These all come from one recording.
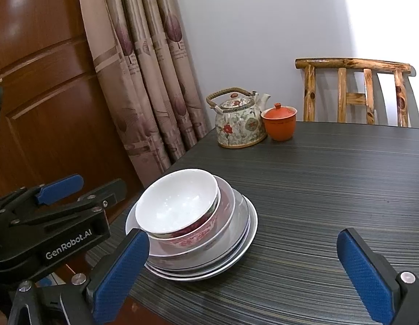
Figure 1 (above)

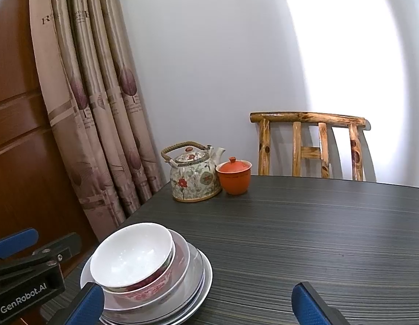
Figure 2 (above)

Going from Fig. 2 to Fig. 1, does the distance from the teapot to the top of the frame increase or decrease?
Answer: decrease
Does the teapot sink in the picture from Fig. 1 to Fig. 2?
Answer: yes
